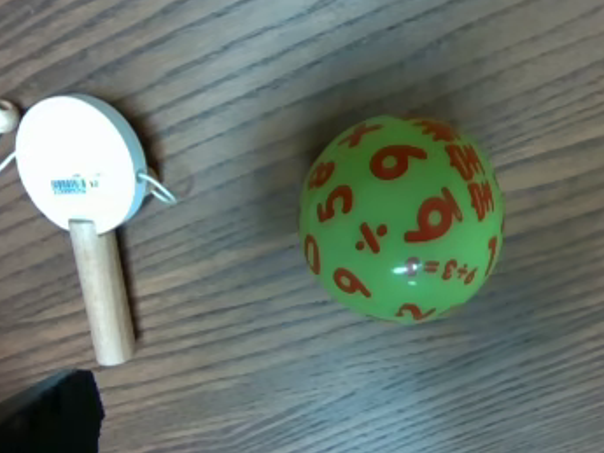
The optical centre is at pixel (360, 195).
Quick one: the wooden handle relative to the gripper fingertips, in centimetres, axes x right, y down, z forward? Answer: (-9.6, -1.6, 11.1)
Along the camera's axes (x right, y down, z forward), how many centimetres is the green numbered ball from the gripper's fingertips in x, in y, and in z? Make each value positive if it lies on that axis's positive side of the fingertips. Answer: (1.2, -3.4, 5.8)
